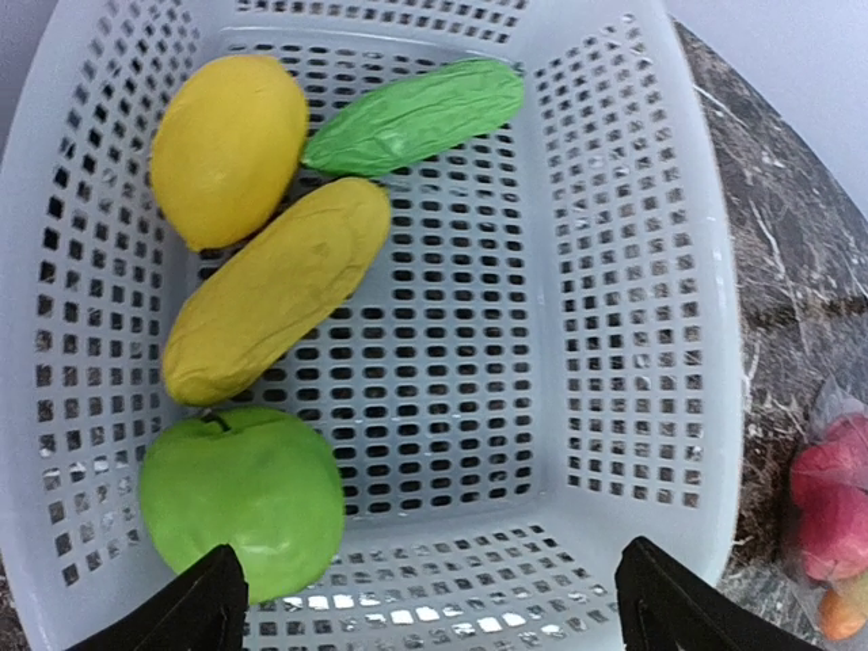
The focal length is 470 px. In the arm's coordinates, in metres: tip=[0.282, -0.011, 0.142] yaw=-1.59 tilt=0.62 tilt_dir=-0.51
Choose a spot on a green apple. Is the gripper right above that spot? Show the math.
Green apple: at (246, 478)
Going straight down, the gripper lands at: (346, 473)
Error right in the picture ~ -0.042 m
Error up in the picture ~ 0.011 m
Picture right, in the arm's axes = (cos(yaw), sin(yaw)) = (cos(-1.59), sin(-1.59)) = (-0.019, -1.000)
Picture up, in the arm's axes = (-sin(yaw), cos(yaw)) = (1.000, -0.019)
Move = error right * picture right + error up * picture up = -0.042 * (-0.019, -1.000) + 0.011 * (1.000, -0.019) = (0.012, 0.042) m
New position = tip + move = (0.282, -0.011) + (0.012, 0.042) = (0.294, 0.031) m
Distance to move = sqrt(0.012**2 + 0.042**2) = 0.044 m
Lined up (within 0.02 m)? 0.044 >= 0.02, so no
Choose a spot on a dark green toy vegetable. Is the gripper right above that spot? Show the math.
Dark green toy vegetable: at (408, 121)
Going straight down, the gripper lands at: (346, 473)
Error right in the picture ~ 0.021 m
Error up in the picture ~ 0.160 m
Picture right, in the arm's axes = (cos(yaw), sin(yaw)) = (cos(-1.59), sin(-1.59)) = (-0.019, -1.000)
Picture up, in the arm's axes = (-sin(yaw), cos(yaw)) = (1.000, -0.019)
Move = error right * picture right + error up * picture up = 0.021 * (-0.019, -1.000) + 0.160 * (1.000, -0.019) = (0.160, -0.024) m
New position = tip + move = (0.282, -0.011) + (0.160, -0.024) = (0.442, -0.035) m
Distance to move = sqrt(0.160**2 + (-0.024)**2) = 0.162 m
Lined up (within 0.02 m)? 0.162 >= 0.02, so no
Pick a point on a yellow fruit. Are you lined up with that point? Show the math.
Yellow fruit: at (233, 128)
Going straight down, the gripper lands at: (346, 473)
Error right in the picture ~ -0.055 m
Error up in the picture ~ 0.141 m
Picture right, in the arm's axes = (cos(yaw), sin(yaw)) = (cos(-1.59), sin(-1.59)) = (-0.019, -1.000)
Picture up, in the arm's axes = (-sin(yaw), cos(yaw)) = (1.000, -0.019)
Move = error right * picture right + error up * picture up = -0.055 * (-0.019, -1.000) + 0.141 * (1.000, -0.019) = (0.142, 0.052) m
New position = tip + move = (0.282, -0.011) + (0.142, 0.052) = (0.424, 0.041) m
Distance to move = sqrt(0.142**2 + 0.052**2) = 0.151 m
Lined up (within 0.02 m)? 0.151 >= 0.02, so no
